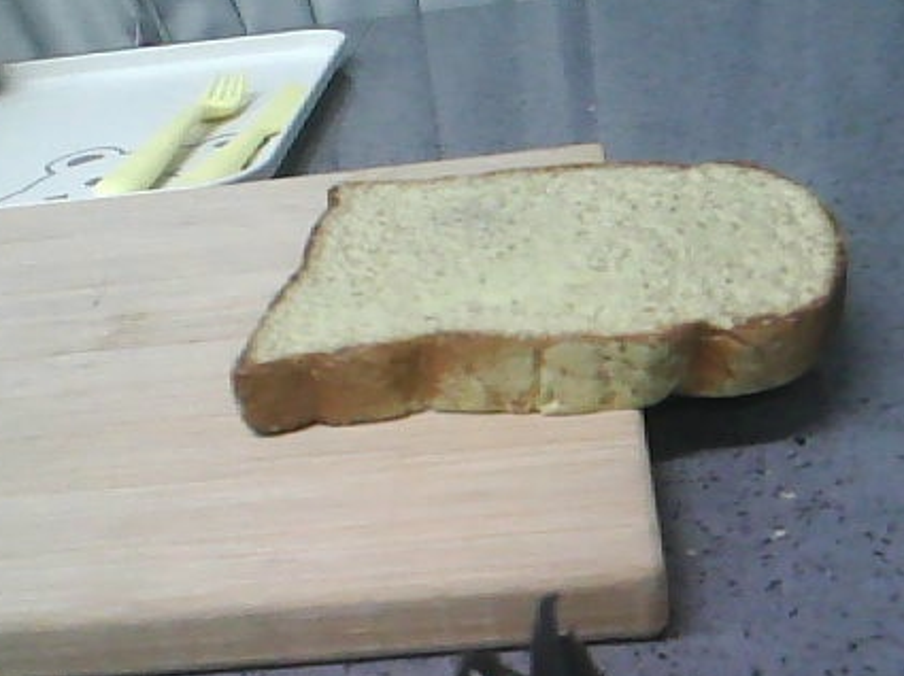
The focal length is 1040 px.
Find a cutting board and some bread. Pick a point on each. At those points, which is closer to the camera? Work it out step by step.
Cutting board: at (60, 507), depth ≈ 22.9 cm
Bread: at (581, 285), depth ≈ 25.3 cm
Compare the depths: 22.9 < 25.3
Closer: cutting board
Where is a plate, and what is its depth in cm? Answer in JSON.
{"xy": [41, 126], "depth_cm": 55.0}
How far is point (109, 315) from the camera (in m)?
0.310
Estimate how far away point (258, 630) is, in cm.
19.8
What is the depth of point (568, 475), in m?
0.218
